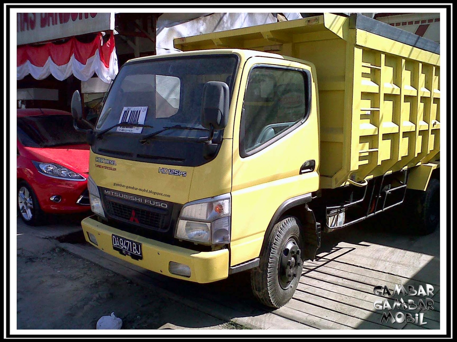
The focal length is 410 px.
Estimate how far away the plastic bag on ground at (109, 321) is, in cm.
344.3
